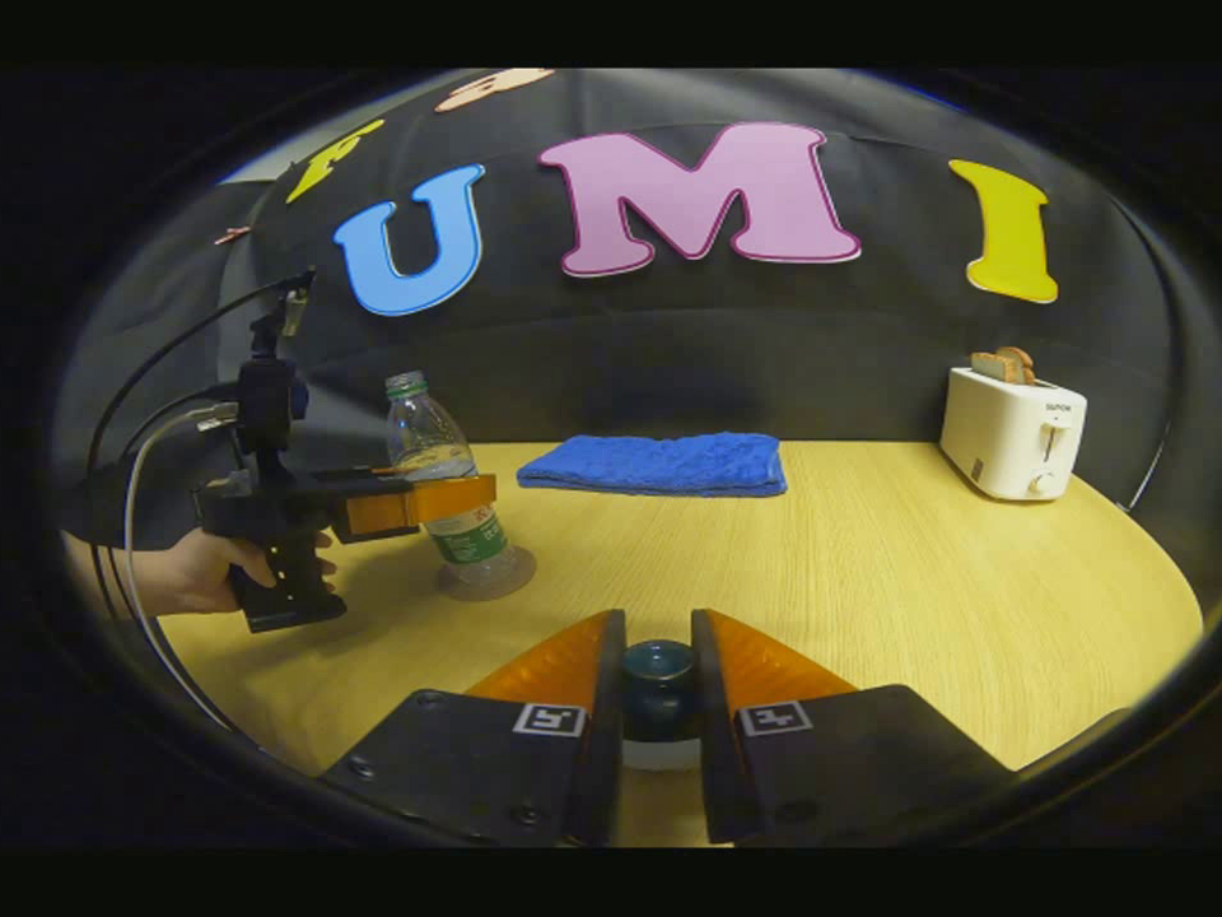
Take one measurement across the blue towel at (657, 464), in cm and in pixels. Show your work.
Physical size ~ 33.3 cm
Edges: (528, 464), (780, 464)
Size in the image = 780 - 528 = 252 px
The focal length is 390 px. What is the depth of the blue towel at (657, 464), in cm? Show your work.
Distance = focal length * physical size / size in the image = 390 * 33.3 / 252 = 51.5 cm
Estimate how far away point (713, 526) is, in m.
0.383
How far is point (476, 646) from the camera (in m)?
0.239
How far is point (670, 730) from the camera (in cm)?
9.6
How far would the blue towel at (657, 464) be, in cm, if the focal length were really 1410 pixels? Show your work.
Distance = focal length * physical size / size in the image = 1410 * 33.3 / 252 = 186.3 cm
